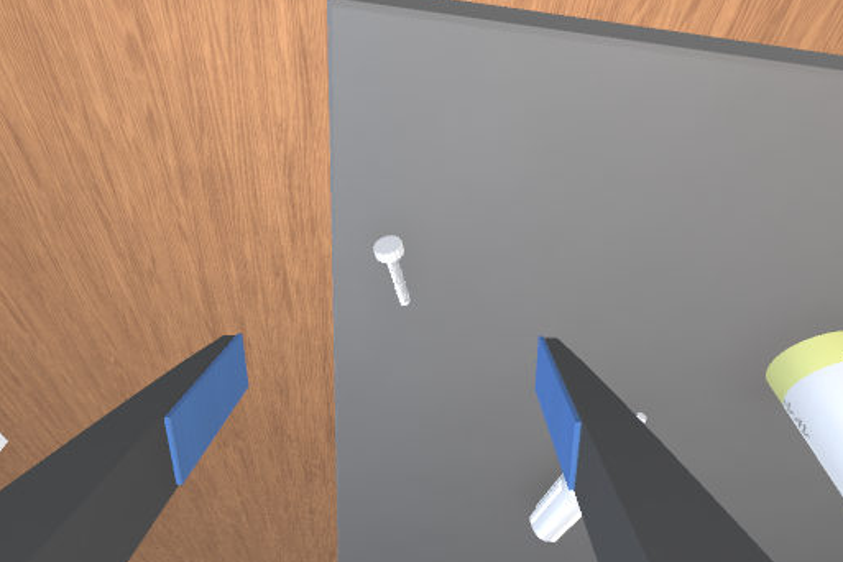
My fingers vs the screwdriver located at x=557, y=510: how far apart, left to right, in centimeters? right: 10 centimeters
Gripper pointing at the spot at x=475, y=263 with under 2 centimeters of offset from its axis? no
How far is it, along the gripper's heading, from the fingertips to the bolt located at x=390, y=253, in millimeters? 49 millimeters
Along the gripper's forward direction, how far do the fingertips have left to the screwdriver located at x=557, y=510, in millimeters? 120 millimeters
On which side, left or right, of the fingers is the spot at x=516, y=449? right
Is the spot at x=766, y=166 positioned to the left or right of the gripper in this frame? right
